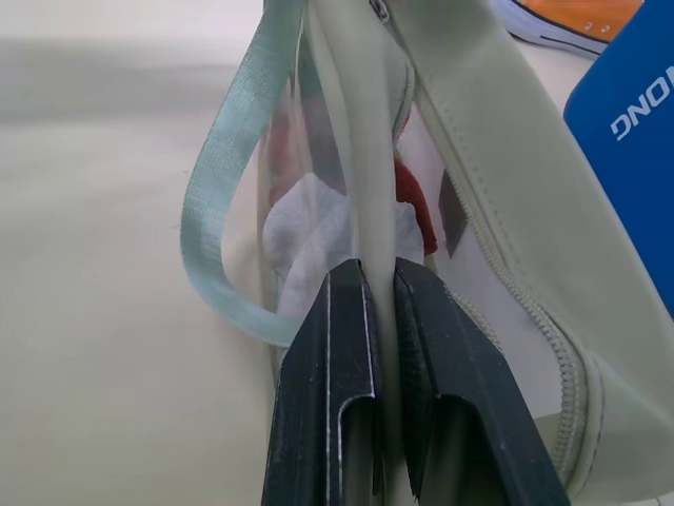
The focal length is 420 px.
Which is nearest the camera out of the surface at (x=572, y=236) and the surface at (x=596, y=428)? the surface at (x=596, y=428)
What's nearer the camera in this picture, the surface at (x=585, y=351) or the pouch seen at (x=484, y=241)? the surface at (x=585, y=351)
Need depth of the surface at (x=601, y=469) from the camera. 75 mm
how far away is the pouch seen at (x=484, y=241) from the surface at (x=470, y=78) 49 mm
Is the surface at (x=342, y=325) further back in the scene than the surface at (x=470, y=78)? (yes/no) no
